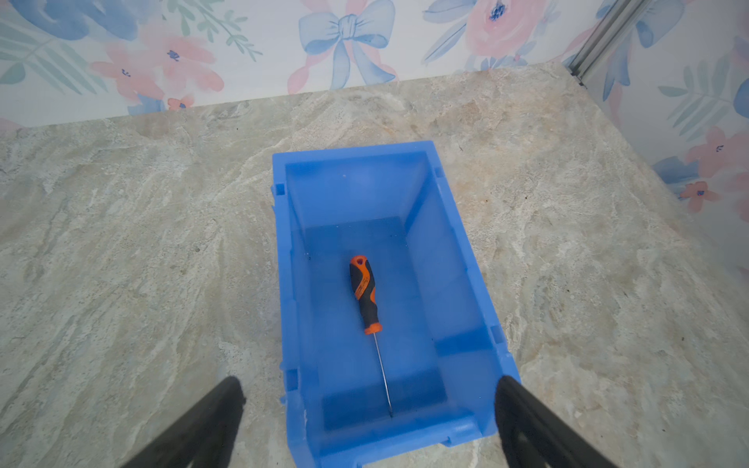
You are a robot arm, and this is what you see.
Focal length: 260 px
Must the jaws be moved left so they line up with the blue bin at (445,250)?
No.

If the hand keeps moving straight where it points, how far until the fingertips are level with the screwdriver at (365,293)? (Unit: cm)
16.8 centimetres.

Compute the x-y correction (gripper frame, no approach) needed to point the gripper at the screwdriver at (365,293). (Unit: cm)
0.1 centimetres left, 8.9 centimetres down.

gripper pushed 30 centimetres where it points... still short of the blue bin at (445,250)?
No.

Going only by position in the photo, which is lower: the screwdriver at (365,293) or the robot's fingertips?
The robot's fingertips.

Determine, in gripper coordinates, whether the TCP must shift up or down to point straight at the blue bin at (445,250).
Down.

